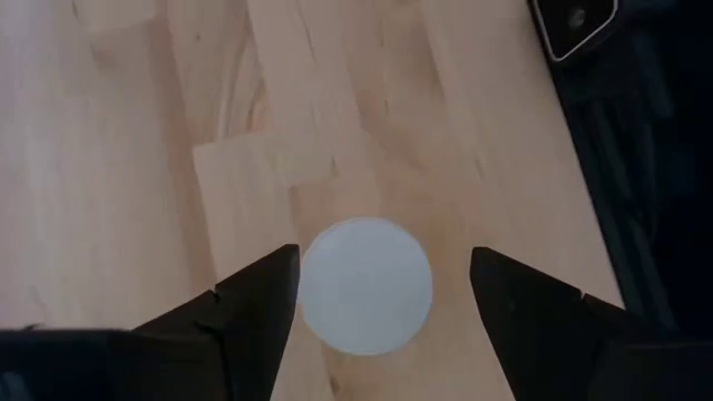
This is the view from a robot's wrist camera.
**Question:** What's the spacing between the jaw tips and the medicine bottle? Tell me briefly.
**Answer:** Estimated at 1.5 centimetres.

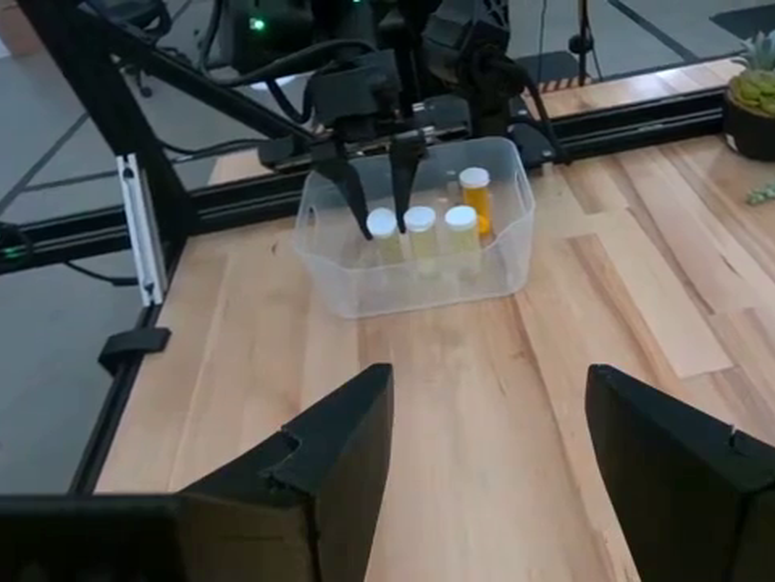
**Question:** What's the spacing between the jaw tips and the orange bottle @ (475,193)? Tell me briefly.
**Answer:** Estimated at 38.6 centimetres.

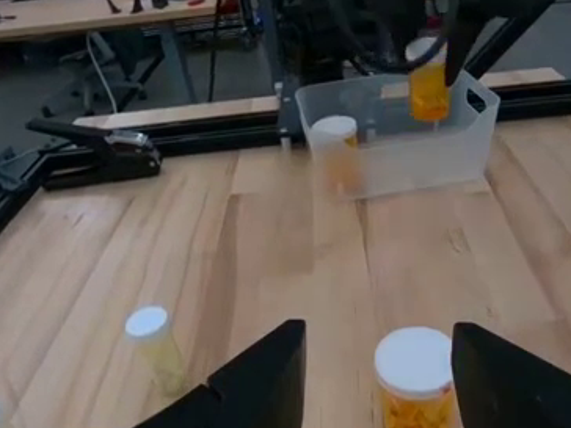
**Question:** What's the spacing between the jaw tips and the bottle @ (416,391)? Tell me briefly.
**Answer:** Estimated at 15.3 centimetres.

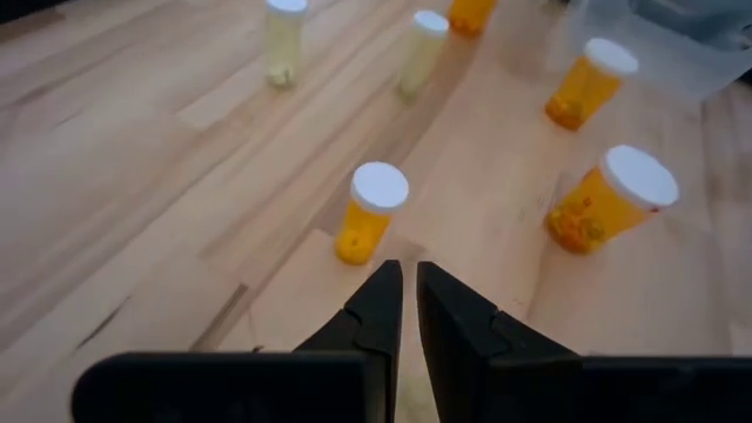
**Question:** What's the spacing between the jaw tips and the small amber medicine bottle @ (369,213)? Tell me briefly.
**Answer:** Estimated at 6.8 centimetres.

